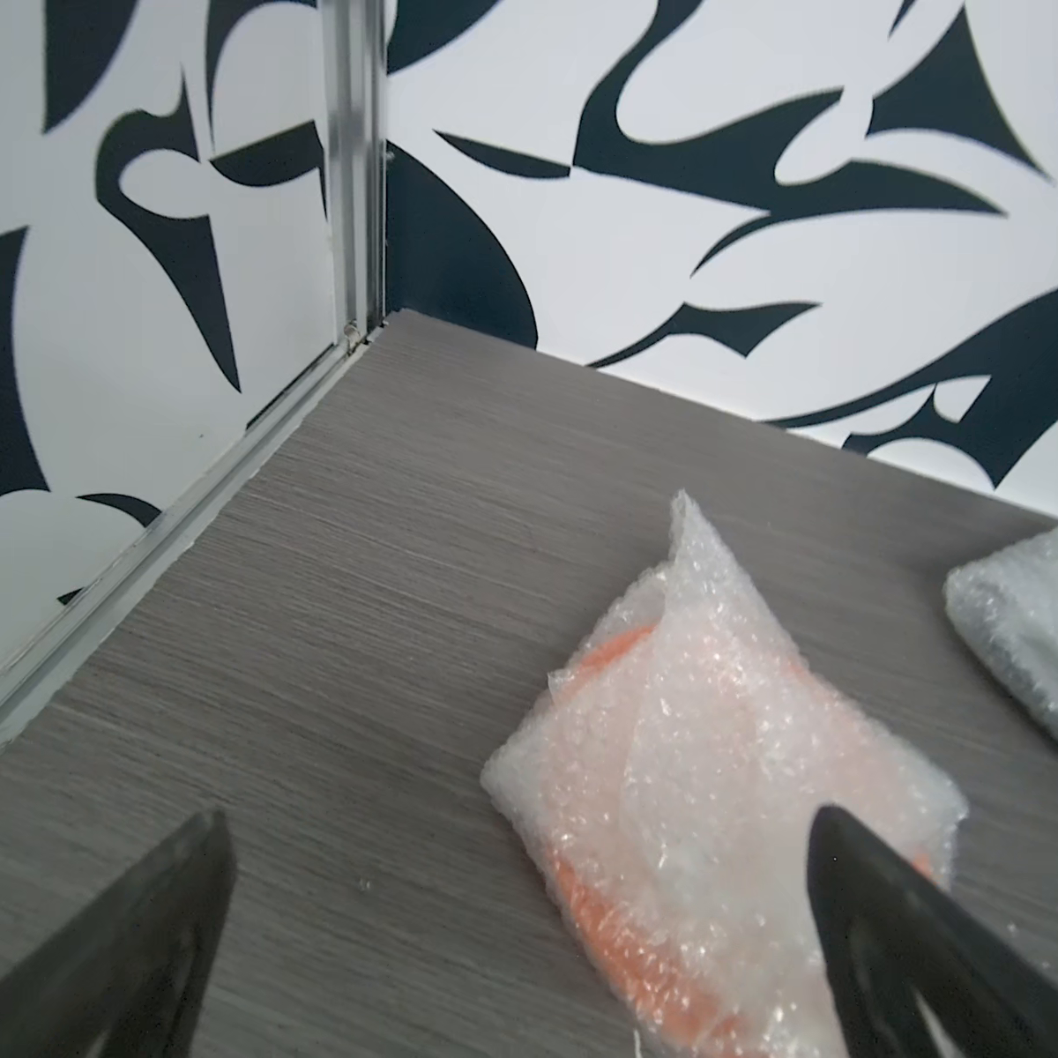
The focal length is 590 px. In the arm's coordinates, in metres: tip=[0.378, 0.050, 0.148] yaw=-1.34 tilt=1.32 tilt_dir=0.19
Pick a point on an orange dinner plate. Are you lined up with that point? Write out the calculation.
Orange dinner plate: pixel (606, 918)
Where the gripper would land if lowered straight down: (427, 1030)
Gap right in the picture ≈ 0.053 m
Gap up in the picture ≈ 0.024 m
Picture right, in the arm's axes = (cos(yaw), sin(yaw)) = (cos(-1.34), sin(-1.34)) = (0.229, -0.973)
Picture up, in the arm's axes = (-sin(yaw), cos(yaw)) = (0.973, 0.229)
Move = gap right · picture right + gap up · picture up = 0.053 · (0.229, -0.973) + 0.024 · (0.973, 0.229) = (0.035, -0.046) m
Target = tip + move = (0.378, 0.050) + (0.035, -0.046) = (0.413, 0.004) m
Distance to move = √(0.035² + (-0.046)²) = 0.058 m
Lined up (within 0.02 m)? 0.058 ≥ 0.02, so no
